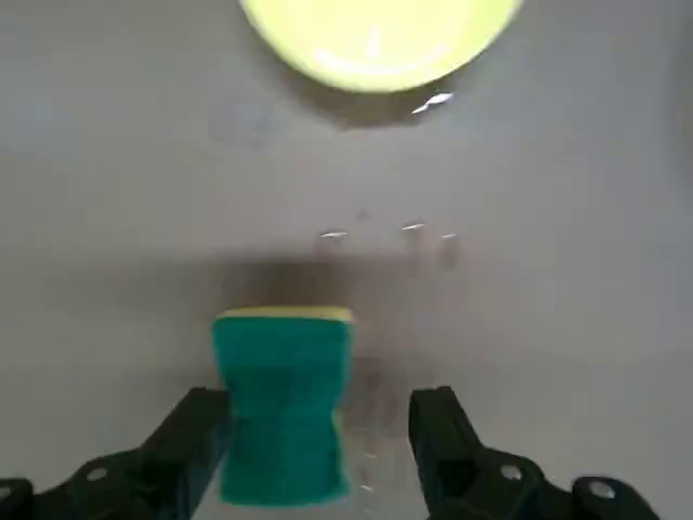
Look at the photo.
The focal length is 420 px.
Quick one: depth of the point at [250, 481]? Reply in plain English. Relative to the camera, the point at [250, 481] sits at a depth of 21.1 centimetres.
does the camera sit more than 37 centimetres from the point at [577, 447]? no
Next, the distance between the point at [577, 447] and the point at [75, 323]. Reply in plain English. The segment joining the point at [577, 447] and the point at [75, 323] has a length of 29.9 centimetres.
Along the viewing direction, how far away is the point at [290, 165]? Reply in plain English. The depth at the point at [290, 165] is 21.8 centimetres.
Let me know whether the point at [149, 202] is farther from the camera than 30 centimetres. no
